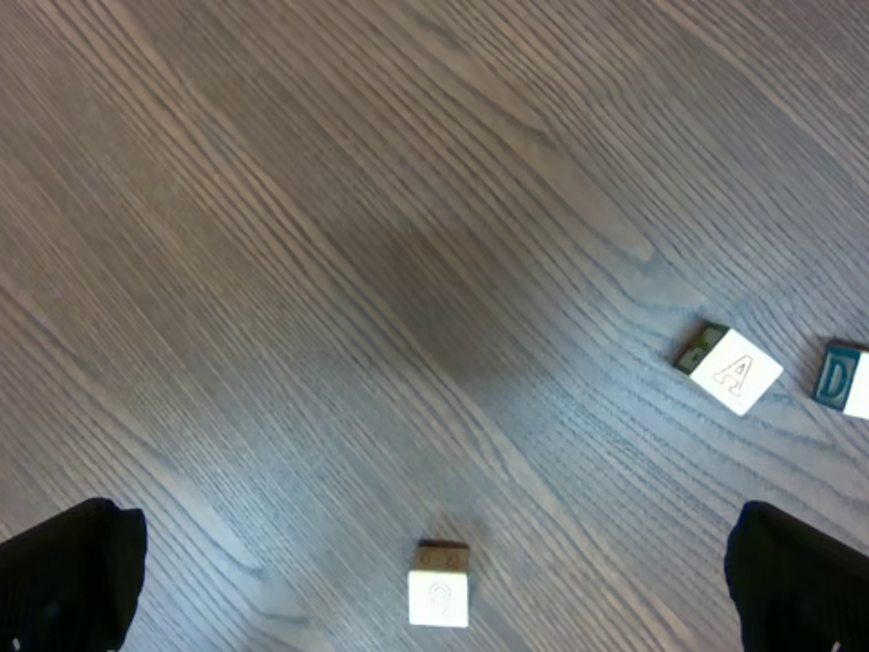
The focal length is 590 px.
If paint floods the photo upward from the bottom, does the small pale cube seen at column 437, row 578 stay clear of it longer than the stray cube seen at column 726, row 364? Answer: No.
If a waterline drawn on the image rose steadily from its bottom edge, which of the stray cube seen at column 726, row 364 or the small pale cube seen at column 437, row 578 would it reach last? Answer: The stray cube.
Suppose the stray cube seen at column 726, row 364 and the small pale cube seen at column 437, row 578 swapped spots. In the image, which side of the stray cube seen at column 726, row 364 would the small pale cube seen at column 437, row 578 then be on: left or right? Answer: Right.
If we keep only the pixel columns to the right of the small pale cube seen at column 437, row 578's center, is the stray cube seen at column 726, row 364's center kept? Answer: Yes.
